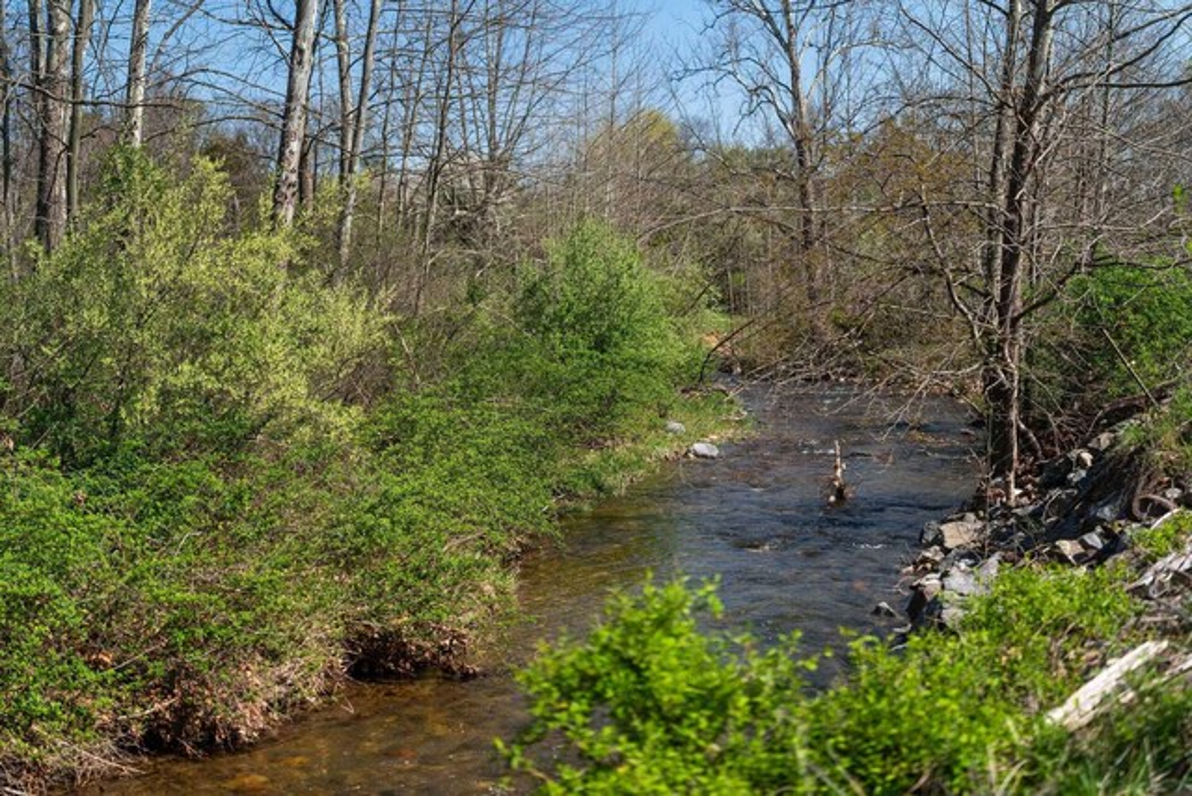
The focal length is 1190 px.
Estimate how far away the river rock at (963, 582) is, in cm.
847.7
